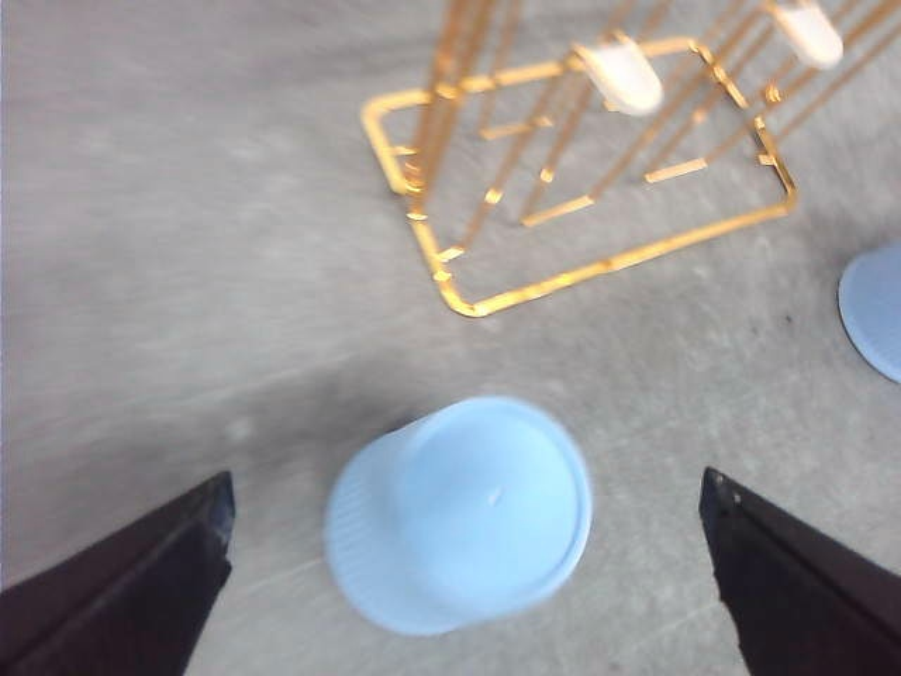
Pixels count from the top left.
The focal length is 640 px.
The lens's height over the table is twenty-nine centimetres.
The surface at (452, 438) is eleven centimetres above the table.
